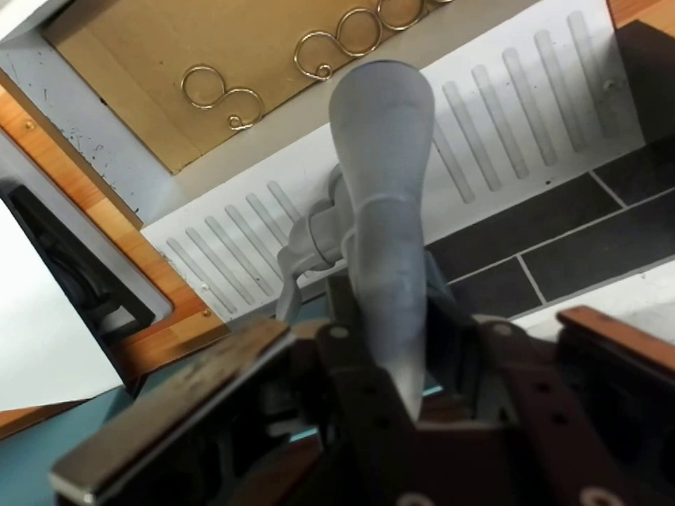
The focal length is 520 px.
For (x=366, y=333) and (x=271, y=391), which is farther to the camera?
(x=366, y=333)

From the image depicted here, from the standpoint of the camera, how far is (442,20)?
364 mm

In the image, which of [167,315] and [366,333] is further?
[167,315]

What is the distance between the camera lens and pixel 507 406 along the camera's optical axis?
3.77 inches

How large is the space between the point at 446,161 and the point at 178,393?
294mm

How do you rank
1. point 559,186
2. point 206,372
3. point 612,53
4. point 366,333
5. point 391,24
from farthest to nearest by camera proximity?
point 391,24 → point 559,186 → point 612,53 → point 366,333 → point 206,372

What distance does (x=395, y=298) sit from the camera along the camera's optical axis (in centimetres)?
14.2

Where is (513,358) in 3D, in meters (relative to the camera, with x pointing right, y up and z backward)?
(0.038, -0.023, -0.115)

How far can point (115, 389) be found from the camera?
1.413ft

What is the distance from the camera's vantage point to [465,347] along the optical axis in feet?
0.410

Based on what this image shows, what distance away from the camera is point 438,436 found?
0.297 ft

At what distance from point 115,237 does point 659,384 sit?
14.43 inches

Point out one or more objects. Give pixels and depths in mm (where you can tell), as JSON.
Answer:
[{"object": "lever", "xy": [290, 277], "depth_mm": 309}, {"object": "ribbed white bench", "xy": [526, 140], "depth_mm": 348}, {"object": "faucet", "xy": [384, 162], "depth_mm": 173}, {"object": "open drawer", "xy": [133, 85], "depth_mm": 408}, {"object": "spout", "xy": [382, 105]}]

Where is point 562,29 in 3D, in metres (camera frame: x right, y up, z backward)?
(0.129, 0.129, -0.307)

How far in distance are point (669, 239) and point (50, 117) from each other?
0.385 m

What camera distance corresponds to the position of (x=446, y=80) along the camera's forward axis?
1.062 ft

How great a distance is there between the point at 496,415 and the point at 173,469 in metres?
0.059

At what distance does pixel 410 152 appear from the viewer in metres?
0.178
